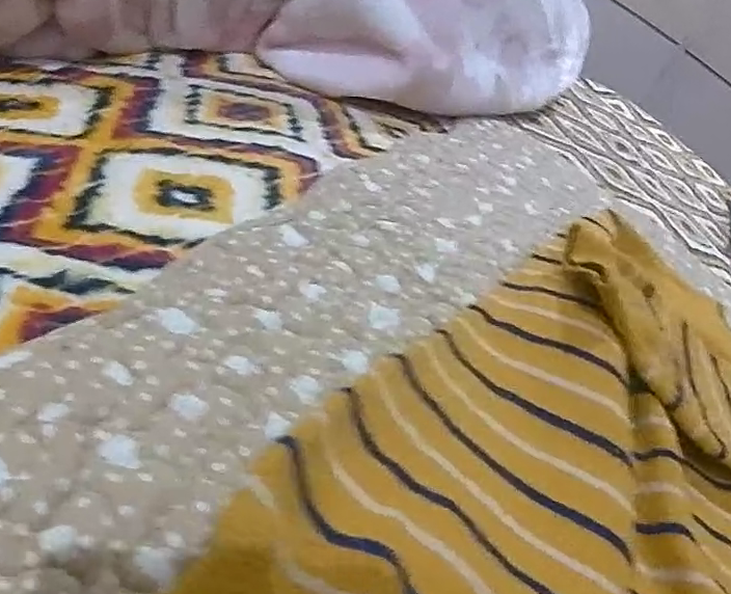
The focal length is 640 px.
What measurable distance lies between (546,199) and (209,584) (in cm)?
46.7

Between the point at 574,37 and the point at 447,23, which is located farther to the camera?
the point at 574,37

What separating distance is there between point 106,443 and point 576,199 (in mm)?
509

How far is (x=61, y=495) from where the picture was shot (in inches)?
5.49

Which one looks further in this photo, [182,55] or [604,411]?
[182,55]

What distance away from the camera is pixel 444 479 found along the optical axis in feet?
0.684

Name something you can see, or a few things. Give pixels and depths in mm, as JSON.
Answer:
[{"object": "mustard sweater", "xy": [552, 478], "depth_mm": 229}, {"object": "beige dotted quilt", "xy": [167, 394], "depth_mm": 188}]

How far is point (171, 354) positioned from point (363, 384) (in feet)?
0.214

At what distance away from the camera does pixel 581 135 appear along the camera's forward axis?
2.935 ft

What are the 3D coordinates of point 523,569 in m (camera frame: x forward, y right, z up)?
(0.188, 0.053, -0.086)

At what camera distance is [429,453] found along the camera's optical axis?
0.709 ft

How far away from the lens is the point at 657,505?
0.245m

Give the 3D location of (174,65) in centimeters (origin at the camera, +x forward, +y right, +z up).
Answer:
(42.9, -13.3, 17.3)

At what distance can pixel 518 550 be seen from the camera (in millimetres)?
195

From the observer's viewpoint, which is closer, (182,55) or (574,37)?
(182,55)

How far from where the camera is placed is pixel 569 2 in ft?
2.470

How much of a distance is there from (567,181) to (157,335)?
0.499 m

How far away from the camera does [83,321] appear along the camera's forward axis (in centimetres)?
19.4
